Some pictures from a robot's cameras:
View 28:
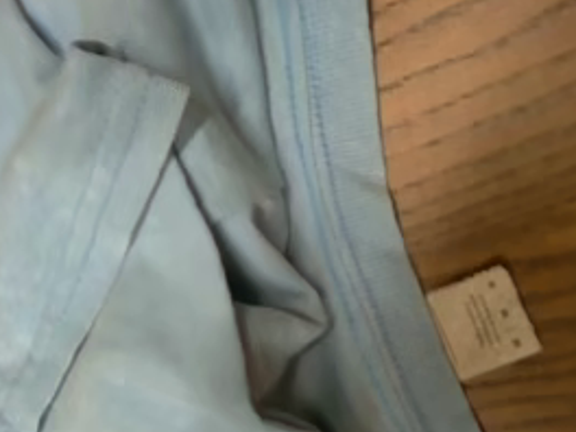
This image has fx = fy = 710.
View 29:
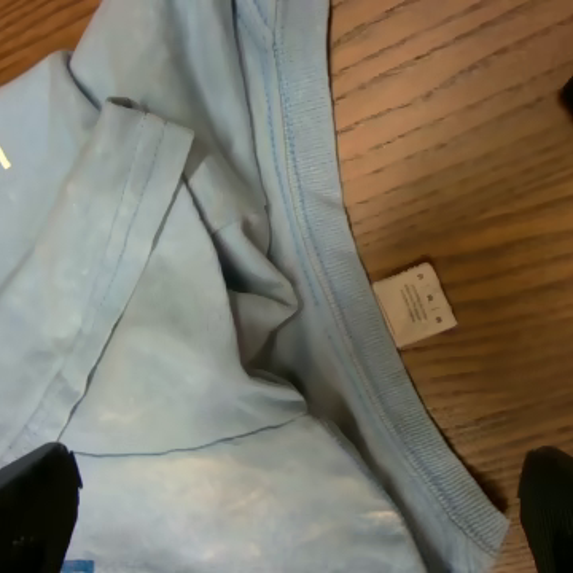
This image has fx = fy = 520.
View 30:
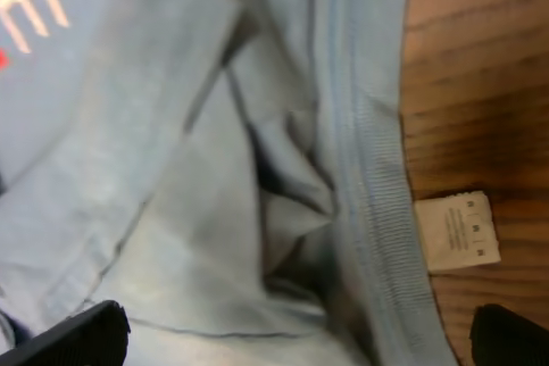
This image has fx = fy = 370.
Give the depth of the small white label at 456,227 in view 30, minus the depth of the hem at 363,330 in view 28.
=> -7.6 cm
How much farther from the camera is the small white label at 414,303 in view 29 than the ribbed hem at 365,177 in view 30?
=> 6.1 cm
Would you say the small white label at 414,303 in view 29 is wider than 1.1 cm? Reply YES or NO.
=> YES
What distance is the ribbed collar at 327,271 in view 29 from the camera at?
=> 19.9 cm
